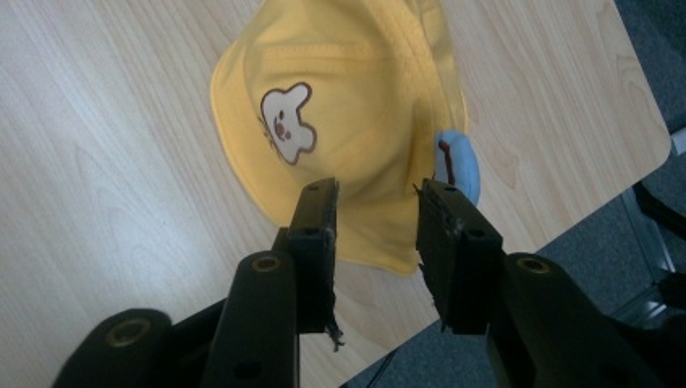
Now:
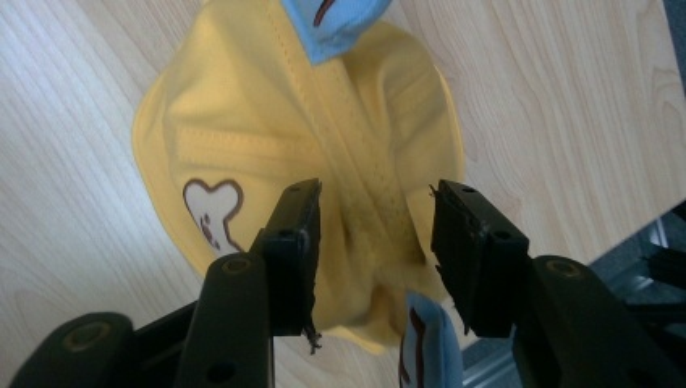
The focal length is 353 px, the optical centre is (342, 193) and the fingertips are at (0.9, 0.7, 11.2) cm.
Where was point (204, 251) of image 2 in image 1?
[267, 175]
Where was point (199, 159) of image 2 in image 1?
[279, 68]
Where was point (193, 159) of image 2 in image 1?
[274, 69]
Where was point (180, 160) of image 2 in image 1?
[263, 73]
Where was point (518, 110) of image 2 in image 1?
[509, 83]
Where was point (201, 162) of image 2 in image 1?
[281, 70]
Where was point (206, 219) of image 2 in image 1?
[281, 115]
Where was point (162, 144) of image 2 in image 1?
[241, 78]
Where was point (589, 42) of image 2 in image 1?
[561, 33]
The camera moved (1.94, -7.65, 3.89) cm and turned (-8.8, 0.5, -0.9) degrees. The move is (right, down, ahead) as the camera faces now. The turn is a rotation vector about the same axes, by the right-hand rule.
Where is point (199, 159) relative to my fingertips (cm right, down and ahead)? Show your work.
Same point in image 1: (279, 68)
Lens distortion: small
Corrected for the turn = (279, 68) rotated by (8.8, -0.5, 0.9) degrees = (274, 2)
Parallax in y = 2 - 159 = -157 px
Pixels from centre = 2 - 193 = -191 px
Depth = (focal length * move down - pixels from centre * move ahead) / parallax = (353 * (-7.65) - (-191) * 3.89) / (-157) = (-2700.45 - (-742.99)) / (-157) = -1957.46 / (-157) = 12.5 cm
Right of the camera = (x - centre x) * depth / focal length = (199 - 342) * 12.5 / 353 = -5.1 cm
Down from the camera = (y - centre y) * depth / focal length = (159 - 193) * 12.5 / 353 = -1.2 cm
From the fingertips = (right, down, depth) - fingertips = (-5.1, -1.2, 12.5) - (0.9, 0.7, 11.2) = (-6.0, -1.9, 1.3) cm
Is that point where the fingertips would close? no
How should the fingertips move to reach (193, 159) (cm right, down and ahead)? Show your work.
Same point in image 1: (274, 69)
Lens distortion: small
Corrected for the turn = (274, 69) rotated by (8.8, -0.5, 0.9) degrees = (268, 3)
Parallax in y = 3 - 159 = -156 px
Pixels from centre = 3 - 193 = -190 px
Depth = (focal length * move down - pixels from centre * move ahead) / parallax = (353 * (-7.65) - (-190) * 3.89) / (-156) = (-2700.45 - (-739.1)) / (-156) = -1961.35 / (-156) = 12.6 cm
Right of the camera = (x - centre x) * depth / focal length = (193 - 342) * 12.6 / 353 = -5.3 cm
Down from the camera = (y - centre y) * depth / focal length = (159 - 193) * 12.6 / 353 = -1.2 cm
From the fingertips = (right, down, depth) - fingertips = (-5.3, -1.2, 12.6) - (0.9, 0.7, 11.2) = (-6.2, -1.9, 1.4) cm
Is that point where the fingertips would close? no
